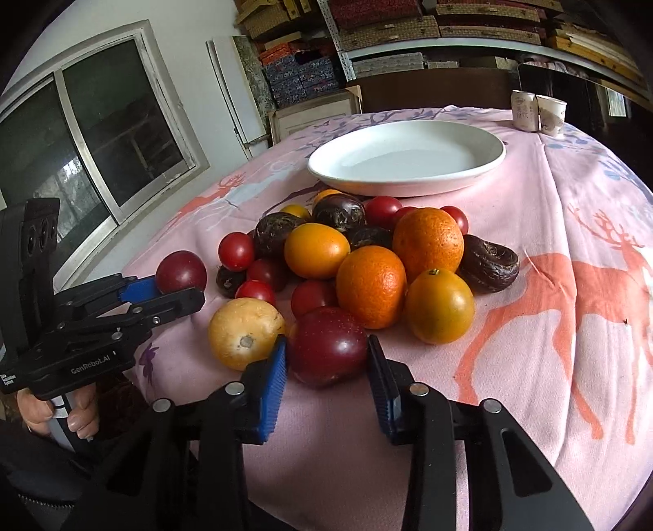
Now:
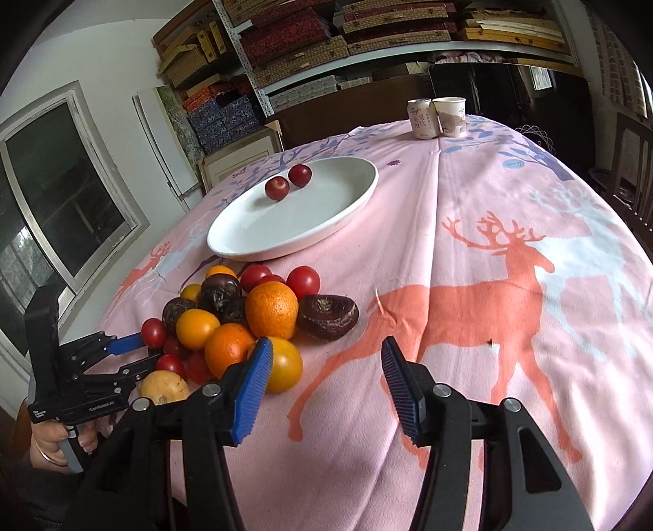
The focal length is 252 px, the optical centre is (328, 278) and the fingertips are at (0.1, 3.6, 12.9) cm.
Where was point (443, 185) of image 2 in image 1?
[557, 174]
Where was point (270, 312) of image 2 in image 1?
[444, 239]
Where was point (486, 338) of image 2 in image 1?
[622, 318]
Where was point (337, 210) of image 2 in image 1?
[467, 166]
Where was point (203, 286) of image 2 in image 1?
[317, 206]
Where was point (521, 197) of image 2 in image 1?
[622, 207]
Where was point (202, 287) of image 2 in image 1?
[316, 207]
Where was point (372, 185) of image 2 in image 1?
[503, 152]
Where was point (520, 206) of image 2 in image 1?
[622, 214]
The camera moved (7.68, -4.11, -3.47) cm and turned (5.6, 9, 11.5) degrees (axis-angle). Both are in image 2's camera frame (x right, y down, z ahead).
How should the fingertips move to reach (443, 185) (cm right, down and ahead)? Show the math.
Same point in image 1: (557, 174)
Lens distortion: too large to triangulate
Depth by eye ~ 28.7 cm
Right of the camera ~ 14.9 cm
Down from the camera ~ -12.1 cm
Offset = (right, down, depth) - fingertips = (14.9, -12.1, 28.7) - (0.1, 3.6, 12.9) = (14.8, -15.7, 15.8) cm
Is that point where the fingertips would close? no
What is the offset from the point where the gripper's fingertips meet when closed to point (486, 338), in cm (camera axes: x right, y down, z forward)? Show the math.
Same point in image 1: (622, 318)
Lens distortion: too large to triangulate
Depth by eye ~ 13.3 cm
Right of the camera ~ 10.0 cm
Down from the camera ~ 3.8 cm
Offset = (right, down, depth) - fingertips = (10.0, 3.8, 13.3) - (0.1, 3.6, 12.9) = (9.9, 0.2, 0.4) cm
Is that point where the fingertips would close? no
